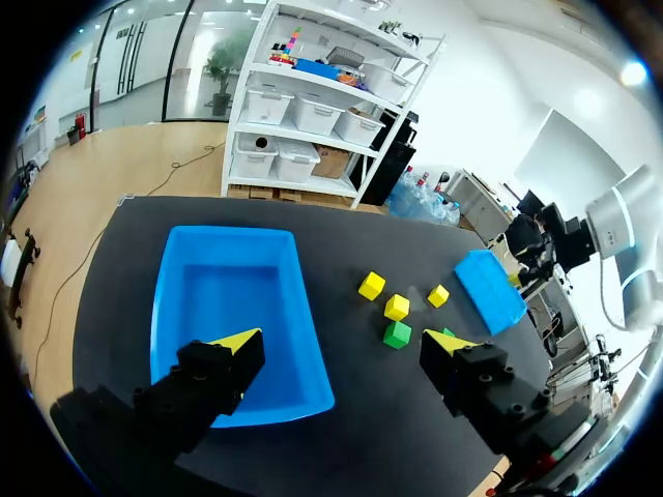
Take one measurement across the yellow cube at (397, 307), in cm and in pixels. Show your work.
Actual size ~ 4.2 cm
Endpoints: (391, 319), (403, 297)
Size in the image = sqrt((403 - 391)**2 + (319 - 297)**2) = 25 px
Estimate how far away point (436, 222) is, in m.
1.73
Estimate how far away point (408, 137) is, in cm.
163.4
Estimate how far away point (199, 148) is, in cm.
165.4
